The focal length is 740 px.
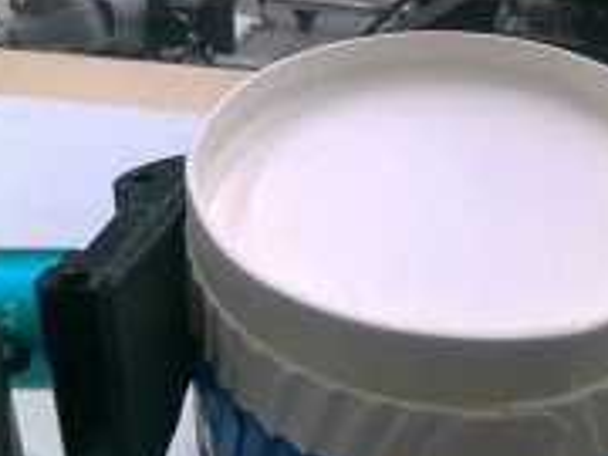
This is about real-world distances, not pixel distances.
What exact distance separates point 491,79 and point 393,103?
1.6 centimetres

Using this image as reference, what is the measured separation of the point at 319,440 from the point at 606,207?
41mm

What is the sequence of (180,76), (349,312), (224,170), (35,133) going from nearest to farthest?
(349,312)
(224,170)
(35,133)
(180,76)

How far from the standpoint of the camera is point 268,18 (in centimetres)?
233.7

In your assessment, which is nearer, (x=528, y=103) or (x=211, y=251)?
(x=211, y=251)

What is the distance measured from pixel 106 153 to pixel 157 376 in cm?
37.8

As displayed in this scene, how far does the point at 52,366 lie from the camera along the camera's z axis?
0.079 metres

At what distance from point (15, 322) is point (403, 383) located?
4.6cm

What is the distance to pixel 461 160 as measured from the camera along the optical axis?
0.088 metres

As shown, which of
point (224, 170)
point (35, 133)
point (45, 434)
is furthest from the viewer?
point (35, 133)

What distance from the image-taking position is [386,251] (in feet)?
0.249

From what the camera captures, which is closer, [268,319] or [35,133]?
[268,319]

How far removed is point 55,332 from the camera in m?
0.077

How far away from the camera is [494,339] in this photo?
62 millimetres

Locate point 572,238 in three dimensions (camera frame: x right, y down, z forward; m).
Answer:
(0.029, 0.001, 0.076)

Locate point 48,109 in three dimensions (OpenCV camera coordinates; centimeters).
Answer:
(-16.5, -7.7, 49.0)

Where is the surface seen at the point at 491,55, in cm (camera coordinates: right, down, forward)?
(2.7, -2.5, 10.4)

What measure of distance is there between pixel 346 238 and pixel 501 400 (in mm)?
23

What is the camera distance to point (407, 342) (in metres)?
0.063

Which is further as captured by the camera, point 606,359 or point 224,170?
point 224,170

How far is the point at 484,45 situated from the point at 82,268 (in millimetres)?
62

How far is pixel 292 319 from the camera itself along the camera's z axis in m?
0.067

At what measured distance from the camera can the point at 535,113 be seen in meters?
0.095
